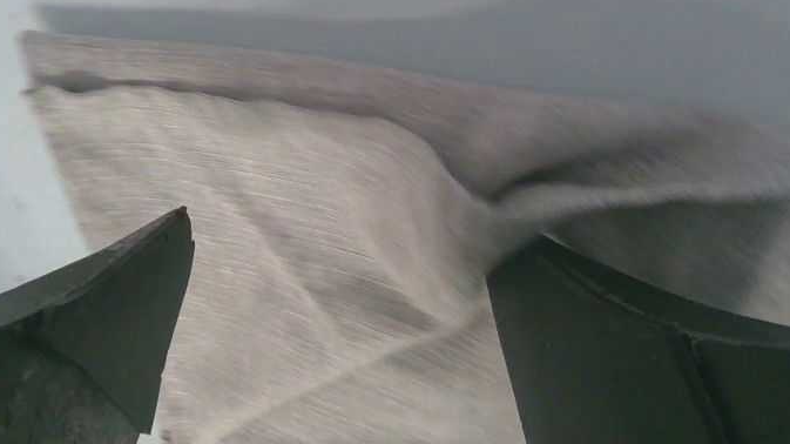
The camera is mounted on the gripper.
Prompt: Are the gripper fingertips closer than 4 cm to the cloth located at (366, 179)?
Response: Yes.

